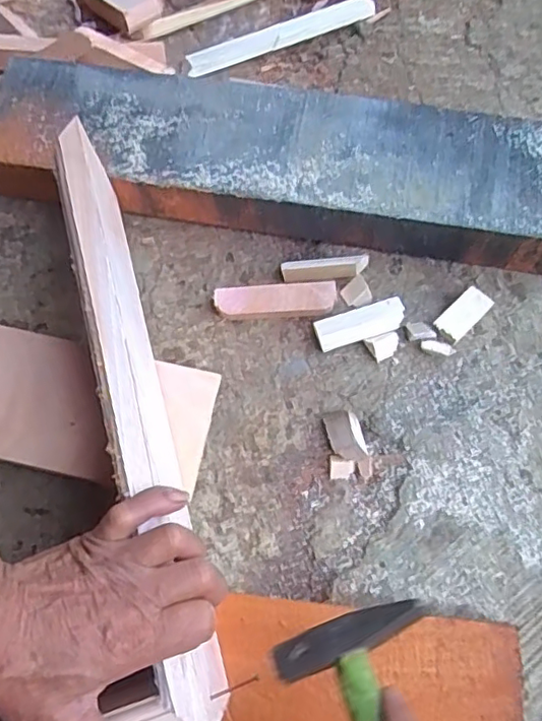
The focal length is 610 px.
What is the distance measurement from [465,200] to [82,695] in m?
0.461

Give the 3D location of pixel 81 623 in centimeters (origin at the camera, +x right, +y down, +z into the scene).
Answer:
(-9.9, 13.8, 31.8)

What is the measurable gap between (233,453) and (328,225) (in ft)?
0.729

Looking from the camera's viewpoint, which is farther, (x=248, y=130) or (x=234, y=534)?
(x=248, y=130)

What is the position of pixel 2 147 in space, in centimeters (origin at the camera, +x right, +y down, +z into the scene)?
(-24.9, -19.8, 56.9)

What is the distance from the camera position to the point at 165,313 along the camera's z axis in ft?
1.880

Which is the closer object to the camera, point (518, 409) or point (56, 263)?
point (518, 409)

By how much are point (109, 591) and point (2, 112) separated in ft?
1.539

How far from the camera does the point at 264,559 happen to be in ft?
1.629

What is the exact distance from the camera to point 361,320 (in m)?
0.542

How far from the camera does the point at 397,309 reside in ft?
1.780

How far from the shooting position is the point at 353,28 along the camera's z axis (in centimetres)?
67.7

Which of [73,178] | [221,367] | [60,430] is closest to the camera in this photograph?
[73,178]

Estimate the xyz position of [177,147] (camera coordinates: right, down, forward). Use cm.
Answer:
(-8.5, -19.4, 55.9)

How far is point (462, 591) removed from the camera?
0.477 meters

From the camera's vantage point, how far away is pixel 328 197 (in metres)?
0.528

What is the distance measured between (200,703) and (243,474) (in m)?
0.205

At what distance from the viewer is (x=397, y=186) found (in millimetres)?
531

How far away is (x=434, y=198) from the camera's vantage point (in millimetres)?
526

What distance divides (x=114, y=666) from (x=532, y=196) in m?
0.475

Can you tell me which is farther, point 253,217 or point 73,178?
point 253,217

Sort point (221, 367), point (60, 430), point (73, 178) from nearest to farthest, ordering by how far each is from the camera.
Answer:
point (73, 178)
point (60, 430)
point (221, 367)

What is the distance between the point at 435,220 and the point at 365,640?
34.2 centimetres
